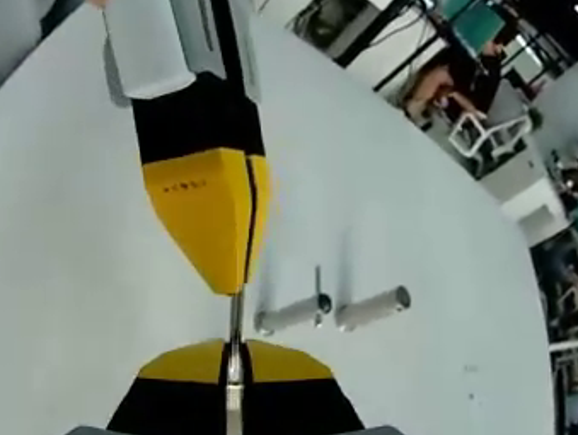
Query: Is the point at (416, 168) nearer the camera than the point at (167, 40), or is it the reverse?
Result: The point at (167, 40).
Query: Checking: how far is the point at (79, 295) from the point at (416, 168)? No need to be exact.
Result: 0.51m.
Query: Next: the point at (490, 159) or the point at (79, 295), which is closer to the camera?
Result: The point at (79, 295).
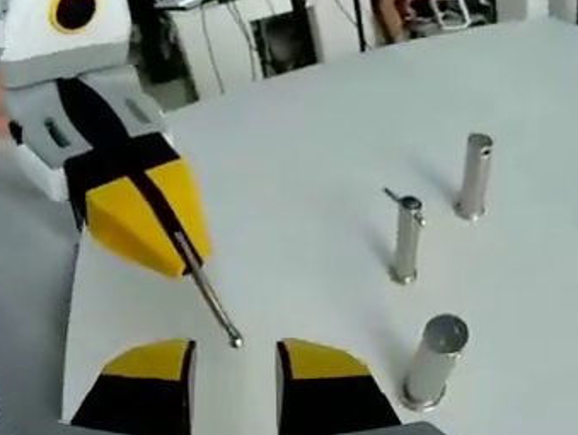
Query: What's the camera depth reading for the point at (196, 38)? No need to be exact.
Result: 1.83m.
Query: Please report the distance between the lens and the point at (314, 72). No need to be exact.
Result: 0.56m.
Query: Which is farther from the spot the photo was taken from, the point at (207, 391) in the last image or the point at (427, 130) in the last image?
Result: The point at (427, 130) in the last image.
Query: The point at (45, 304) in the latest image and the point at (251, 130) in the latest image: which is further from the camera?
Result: The point at (251, 130) in the latest image.
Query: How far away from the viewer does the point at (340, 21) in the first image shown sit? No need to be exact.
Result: 2.17m.
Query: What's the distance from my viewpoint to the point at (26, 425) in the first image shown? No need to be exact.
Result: 0.13m.
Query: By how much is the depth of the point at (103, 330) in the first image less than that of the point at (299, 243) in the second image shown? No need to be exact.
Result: 0.10m.
